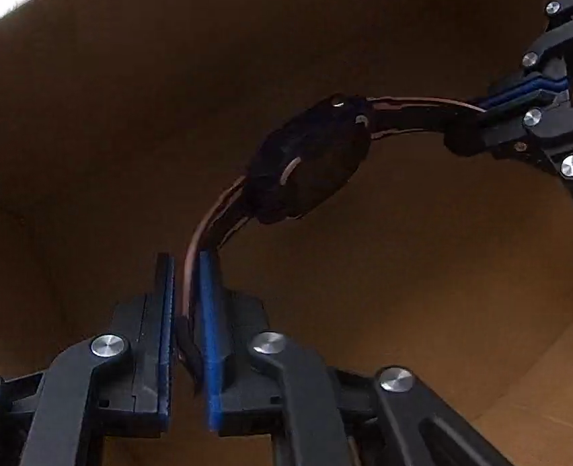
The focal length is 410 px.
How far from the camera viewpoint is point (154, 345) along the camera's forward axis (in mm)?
83

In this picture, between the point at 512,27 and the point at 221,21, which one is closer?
the point at 221,21

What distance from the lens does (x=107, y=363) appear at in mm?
71

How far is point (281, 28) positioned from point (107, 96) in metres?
0.08

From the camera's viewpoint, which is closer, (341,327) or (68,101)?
(68,101)

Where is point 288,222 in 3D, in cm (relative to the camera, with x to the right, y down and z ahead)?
(0.1, -0.4, 18.1)

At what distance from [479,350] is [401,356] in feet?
0.15

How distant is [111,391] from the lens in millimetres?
69

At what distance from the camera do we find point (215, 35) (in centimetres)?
13.4

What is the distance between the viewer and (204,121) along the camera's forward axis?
0.18m

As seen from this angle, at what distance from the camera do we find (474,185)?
0.20 metres

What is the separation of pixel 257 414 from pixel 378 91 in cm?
16.9

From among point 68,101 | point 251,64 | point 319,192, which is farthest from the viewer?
point 251,64

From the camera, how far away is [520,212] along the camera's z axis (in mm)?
202

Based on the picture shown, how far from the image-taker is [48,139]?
0.13 m

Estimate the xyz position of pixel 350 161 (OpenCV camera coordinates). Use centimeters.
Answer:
(2.3, -2.5, 14.4)

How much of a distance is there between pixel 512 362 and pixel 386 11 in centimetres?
19.4

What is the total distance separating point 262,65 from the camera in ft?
0.56

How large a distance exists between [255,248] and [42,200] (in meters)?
0.10

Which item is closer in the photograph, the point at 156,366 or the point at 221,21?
the point at 156,366

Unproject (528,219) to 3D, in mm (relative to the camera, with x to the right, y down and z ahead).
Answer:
(137, -1, 203)

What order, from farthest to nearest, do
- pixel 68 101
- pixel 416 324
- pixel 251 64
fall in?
pixel 416 324 → pixel 251 64 → pixel 68 101

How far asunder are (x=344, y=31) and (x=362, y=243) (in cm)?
10.1
